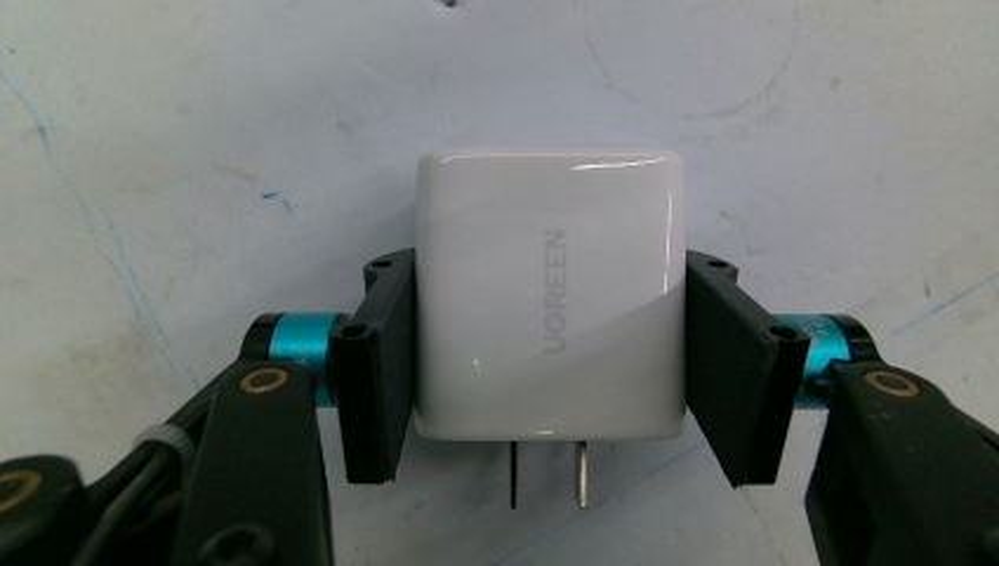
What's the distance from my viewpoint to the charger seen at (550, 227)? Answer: approximately 7.4 cm
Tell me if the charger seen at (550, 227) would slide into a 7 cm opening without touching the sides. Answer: yep
